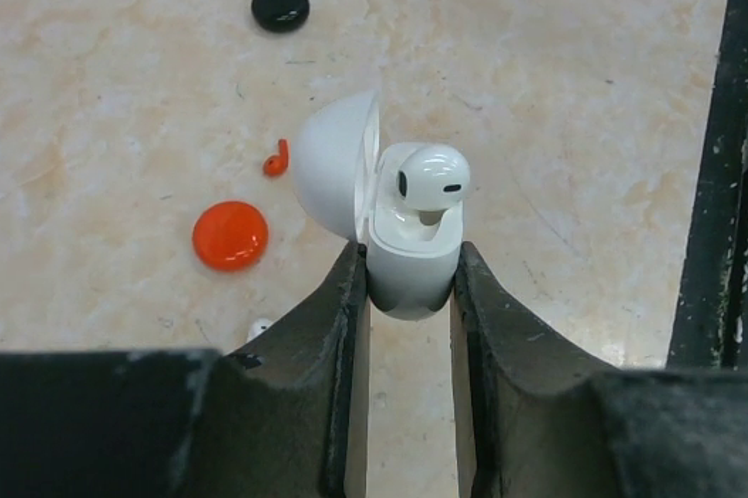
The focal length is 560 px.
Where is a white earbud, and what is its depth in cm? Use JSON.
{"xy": [435, 176], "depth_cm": 11.7}
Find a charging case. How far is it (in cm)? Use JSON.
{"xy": [342, 178], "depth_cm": 11.3}
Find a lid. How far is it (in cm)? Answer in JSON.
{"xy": [337, 145], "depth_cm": 11.8}
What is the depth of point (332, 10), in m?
0.49
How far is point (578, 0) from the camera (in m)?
0.51
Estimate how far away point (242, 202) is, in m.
0.38
